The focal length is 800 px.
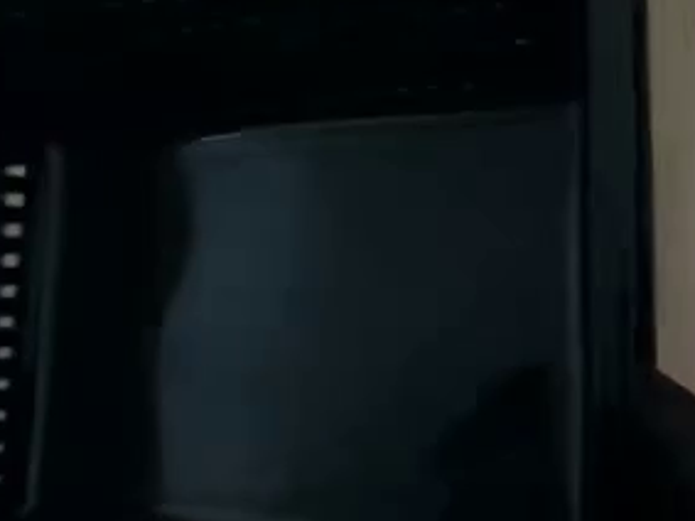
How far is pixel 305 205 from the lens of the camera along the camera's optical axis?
221 mm

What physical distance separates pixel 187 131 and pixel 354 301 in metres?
0.068

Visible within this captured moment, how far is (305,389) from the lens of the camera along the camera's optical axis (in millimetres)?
217

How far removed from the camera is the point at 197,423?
0.230 meters

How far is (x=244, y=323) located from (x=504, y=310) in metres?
0.074

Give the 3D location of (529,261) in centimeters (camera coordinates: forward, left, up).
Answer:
(19.2, -4.5, 0.0)

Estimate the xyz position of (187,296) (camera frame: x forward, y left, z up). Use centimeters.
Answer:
(23.5, 4.3, -1.0)

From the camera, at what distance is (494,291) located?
19.5 cm

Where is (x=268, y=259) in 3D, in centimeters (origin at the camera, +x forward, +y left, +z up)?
(22.5, 2.0, 0.0)

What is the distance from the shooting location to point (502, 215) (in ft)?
0.641

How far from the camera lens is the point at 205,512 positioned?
225 mm

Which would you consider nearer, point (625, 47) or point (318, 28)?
point (625, 47)

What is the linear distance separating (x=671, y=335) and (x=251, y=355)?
11.2 cm

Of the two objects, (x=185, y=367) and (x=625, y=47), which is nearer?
(x=625, y=47)

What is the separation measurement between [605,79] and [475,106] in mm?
87

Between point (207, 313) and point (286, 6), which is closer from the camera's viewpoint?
point (286, 6)

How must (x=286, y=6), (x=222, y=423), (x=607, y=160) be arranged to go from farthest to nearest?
(x=222, y=423)
(x=286, y=6)
(x=607, y=160)

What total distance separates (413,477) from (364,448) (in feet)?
0.051

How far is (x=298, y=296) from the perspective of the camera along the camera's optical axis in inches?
8.69

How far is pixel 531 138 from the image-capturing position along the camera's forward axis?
0.192 meters

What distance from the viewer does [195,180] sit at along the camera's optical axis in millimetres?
237

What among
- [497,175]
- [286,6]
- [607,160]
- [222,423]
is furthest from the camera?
[222,423]

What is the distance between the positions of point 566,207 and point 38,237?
0.500 feet
